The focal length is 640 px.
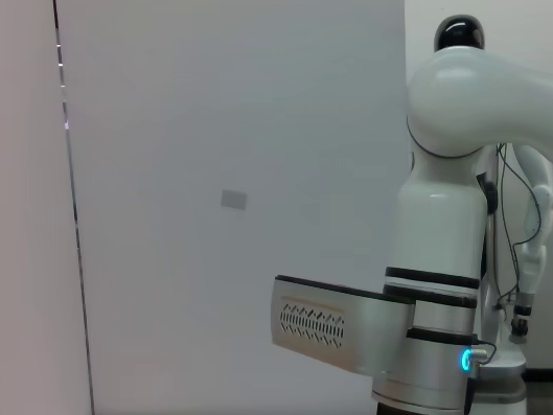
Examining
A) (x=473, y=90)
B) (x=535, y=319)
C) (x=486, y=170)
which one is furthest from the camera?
(x=535, y=319)

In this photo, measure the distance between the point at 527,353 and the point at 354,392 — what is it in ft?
7.185

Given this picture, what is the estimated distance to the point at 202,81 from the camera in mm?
731

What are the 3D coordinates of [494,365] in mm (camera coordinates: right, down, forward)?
(770, 558, 2246)

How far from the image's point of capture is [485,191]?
2246 mm

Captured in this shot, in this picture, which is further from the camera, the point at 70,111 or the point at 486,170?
the point at 486,170

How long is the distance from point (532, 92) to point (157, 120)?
442 millimetres

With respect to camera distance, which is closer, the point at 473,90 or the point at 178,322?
the point at 473,90

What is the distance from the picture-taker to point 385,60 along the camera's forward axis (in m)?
0.698

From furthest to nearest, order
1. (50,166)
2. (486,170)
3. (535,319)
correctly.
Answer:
(535,319) > (486,170) > (50,166)

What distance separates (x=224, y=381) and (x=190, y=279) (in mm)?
130

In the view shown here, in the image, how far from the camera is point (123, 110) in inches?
29.45

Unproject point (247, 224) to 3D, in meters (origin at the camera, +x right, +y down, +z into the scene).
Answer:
(-0.034, 0.020, 0.744)

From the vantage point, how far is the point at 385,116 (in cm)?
70.6

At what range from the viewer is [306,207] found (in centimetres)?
73.1

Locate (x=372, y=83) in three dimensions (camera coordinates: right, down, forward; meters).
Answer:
(0.105, -0.137, 0.703)

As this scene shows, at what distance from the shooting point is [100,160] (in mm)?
759

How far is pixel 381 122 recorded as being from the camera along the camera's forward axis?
2.320ft

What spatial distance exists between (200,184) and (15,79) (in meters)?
0.223

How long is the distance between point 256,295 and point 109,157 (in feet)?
0.784

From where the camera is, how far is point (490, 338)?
2.337m

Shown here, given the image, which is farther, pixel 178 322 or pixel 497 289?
pixel 497 289

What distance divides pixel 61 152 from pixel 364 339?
1.555ft
